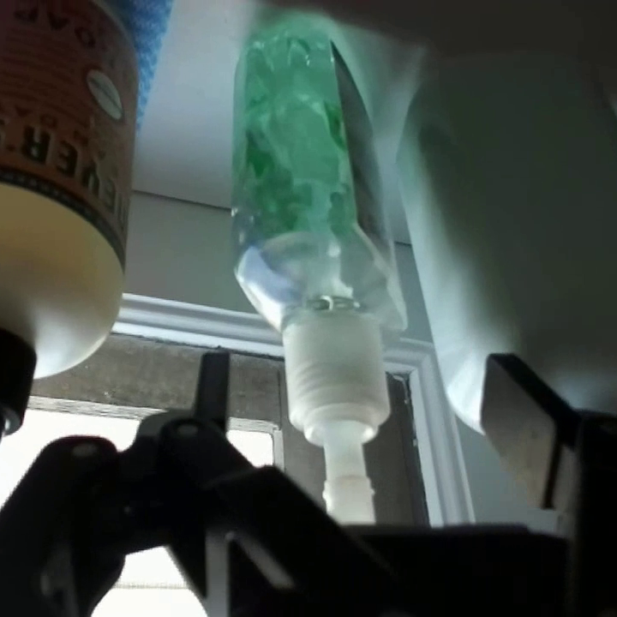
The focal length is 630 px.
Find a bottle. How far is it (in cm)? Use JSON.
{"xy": [317, 277], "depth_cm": 17.6}
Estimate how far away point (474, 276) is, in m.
0.190
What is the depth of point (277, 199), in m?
0.182
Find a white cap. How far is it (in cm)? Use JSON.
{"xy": [336, 382], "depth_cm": 16.5}
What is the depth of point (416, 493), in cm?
29.0
